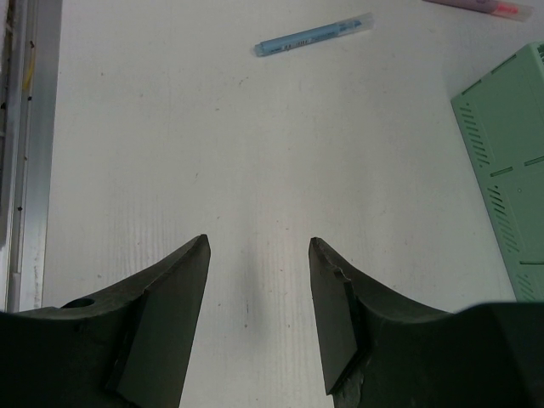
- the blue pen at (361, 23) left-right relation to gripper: Right.
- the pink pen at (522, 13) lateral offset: Right: 267 millimetres.
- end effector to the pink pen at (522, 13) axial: 299 millimetres.
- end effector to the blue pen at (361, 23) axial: 261 millimetres.
